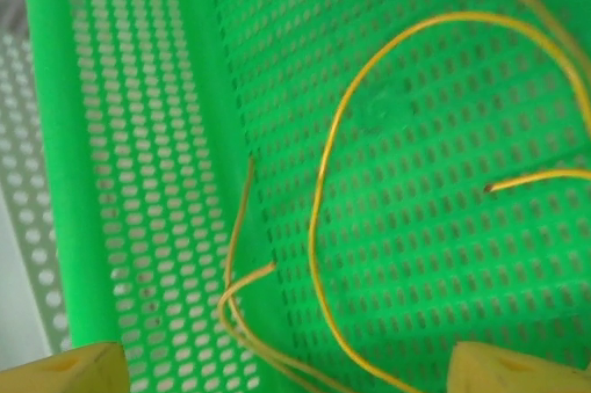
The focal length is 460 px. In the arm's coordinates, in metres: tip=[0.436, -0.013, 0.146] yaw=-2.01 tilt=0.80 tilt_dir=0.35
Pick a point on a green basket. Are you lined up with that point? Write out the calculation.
Green basket: at (123, 142)
Where the gripper would land if lowered straight down: (462, 291)
Offset right in the image ≈ -0.145 m
Offset up in the image ≈ 0.072 m
Image right, in the arm's axes = (cos(yaw), sin(yaw)) = (cos(-2.01), sin(-2.01)) = (-0.425, -0.905)
Image up, in the arm's axes = (-sin(yaw), cos(yaw)) = (0.905, -0.425)
Move = offset right × image right + offset up × image up = -0.145 × (-0.425, -0.905) + 0.072 × (0.905, -0.425) = (0.127, 0.101) m
Goal = tip + move = (0.436, -0.013) + (0.127, 0.101) = (0.563, 0.088) m
Length of the move = √(0.127² + 0.101²) = 0.162 m
Lined up (within 0.02 m)? 0.162 ≥ 0.02, so no
